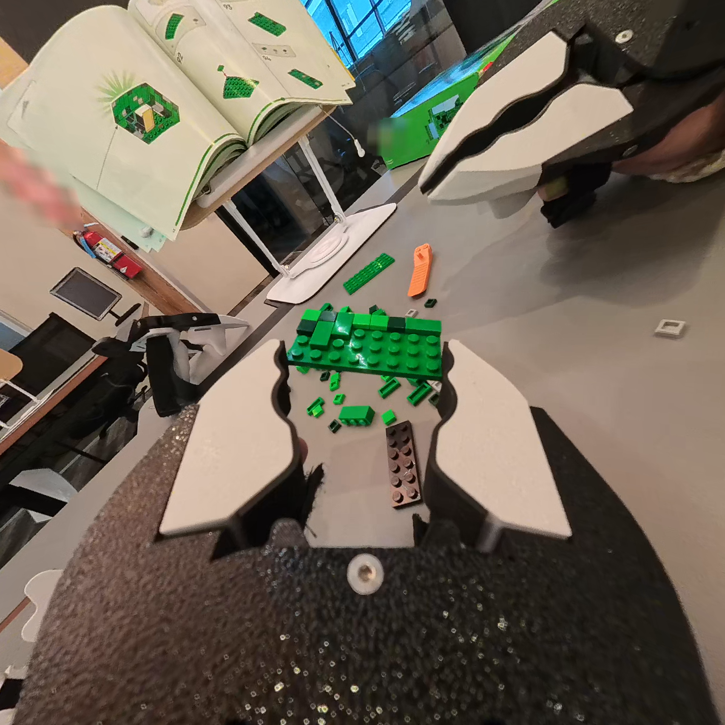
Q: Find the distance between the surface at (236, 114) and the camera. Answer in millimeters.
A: 351 mm
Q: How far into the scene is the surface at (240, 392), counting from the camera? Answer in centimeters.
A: 9.4 cm
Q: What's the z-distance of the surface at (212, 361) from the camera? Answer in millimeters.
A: 475 mm
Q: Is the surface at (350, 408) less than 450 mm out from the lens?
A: yes
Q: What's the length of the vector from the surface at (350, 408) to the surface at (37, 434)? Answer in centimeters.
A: 188.2 cm
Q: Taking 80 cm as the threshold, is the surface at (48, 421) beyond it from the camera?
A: yes
